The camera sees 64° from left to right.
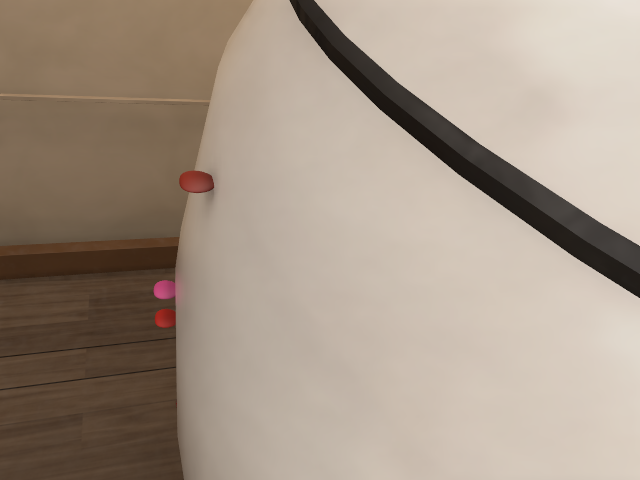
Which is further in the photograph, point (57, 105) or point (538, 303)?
point (57, 105)

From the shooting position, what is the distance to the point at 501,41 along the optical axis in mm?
263

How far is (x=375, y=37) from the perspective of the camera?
325 mm

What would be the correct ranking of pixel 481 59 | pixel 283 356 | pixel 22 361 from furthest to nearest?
pixel 22 361 → pixel 283 356 → pixel 481 59

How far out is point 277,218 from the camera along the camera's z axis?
36.4 cm

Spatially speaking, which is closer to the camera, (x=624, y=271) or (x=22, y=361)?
(x=624, y=271)

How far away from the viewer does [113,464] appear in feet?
5.553

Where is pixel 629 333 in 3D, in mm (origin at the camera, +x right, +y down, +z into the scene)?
(134, 40, 223)

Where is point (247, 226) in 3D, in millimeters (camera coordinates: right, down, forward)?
(-56, -10, 395)

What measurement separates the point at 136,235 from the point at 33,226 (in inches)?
16.79

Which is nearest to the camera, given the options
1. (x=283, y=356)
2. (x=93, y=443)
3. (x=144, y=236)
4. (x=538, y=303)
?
(x=538, y=303)

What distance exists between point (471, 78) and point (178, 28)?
1807 mm

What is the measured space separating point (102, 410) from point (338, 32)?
5.984ft

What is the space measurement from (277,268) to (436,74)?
0.533 feet

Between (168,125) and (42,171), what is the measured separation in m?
0.539

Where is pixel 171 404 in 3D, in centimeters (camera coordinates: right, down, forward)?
(-54.4, 60.3, 188.4)

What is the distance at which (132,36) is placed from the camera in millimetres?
1819

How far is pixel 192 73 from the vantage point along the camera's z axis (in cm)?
196.8

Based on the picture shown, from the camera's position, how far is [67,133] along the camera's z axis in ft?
6.545

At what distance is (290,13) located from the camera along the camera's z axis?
42.2 cm

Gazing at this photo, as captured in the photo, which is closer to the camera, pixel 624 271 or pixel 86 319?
pixel 624 271

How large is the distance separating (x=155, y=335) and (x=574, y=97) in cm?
206.5

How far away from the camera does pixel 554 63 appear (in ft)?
0.800
